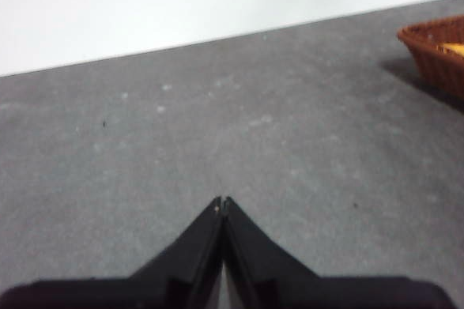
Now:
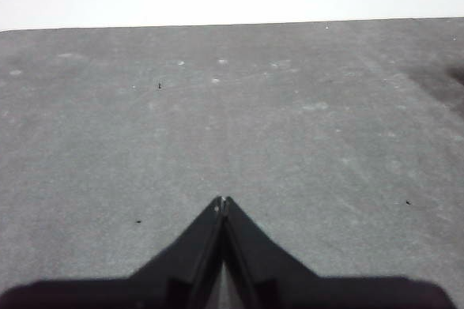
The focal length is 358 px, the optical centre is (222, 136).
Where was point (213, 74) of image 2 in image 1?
[159, 103]
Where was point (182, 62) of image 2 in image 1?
[125, 95]
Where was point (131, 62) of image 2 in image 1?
[73, 102]
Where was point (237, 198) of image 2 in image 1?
hidden
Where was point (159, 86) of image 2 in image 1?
[104, 124]
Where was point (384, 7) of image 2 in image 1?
[316, 9]
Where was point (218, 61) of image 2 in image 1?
[162, 87]
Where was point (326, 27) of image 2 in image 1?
[264, 36]
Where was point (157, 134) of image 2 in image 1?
[105, 177]
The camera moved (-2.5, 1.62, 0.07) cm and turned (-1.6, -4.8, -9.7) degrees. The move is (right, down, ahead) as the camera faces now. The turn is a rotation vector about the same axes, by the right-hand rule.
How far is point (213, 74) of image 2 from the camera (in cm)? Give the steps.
Same point in image 1: (159, 103)
Lens distortion: small
With the camera's turn undone = (159, 103) rotated by (1.6, 4.8, 9.7) degrees = (196, 86)
Parallax in x = 196 - 213 = -17 px
Pixels from centre = 196 - 222 = -26 px
Depth = (focal length · move right - pixels from centre · move ahead) / parallax = (358 · (-2.5) - (-26) · 0.07) / (-17) = (-895 - (-1.82)) / (-17) = -893.18 / (-17) = 52.5 cm
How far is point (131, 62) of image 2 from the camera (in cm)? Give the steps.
Same point in image 1: (73, 102)
Lens distortion: small
With the camera's turn undone = (73, 102) rotated by (1.6, 4.8, 9.7) degrees = (115, 72)
Parallax in x = 115 - 131 = -16 px
Pixels from centre = 115 - 222 = -107 px
Depth = (focal length · move right - pixels from centre · move ahead) / parallax = (358 · (-2.5) - (-107) · 0.07) / (-16) = (-895 - (-7.49)) / (-16) = -887.51 / (-16) = 55.5 cm
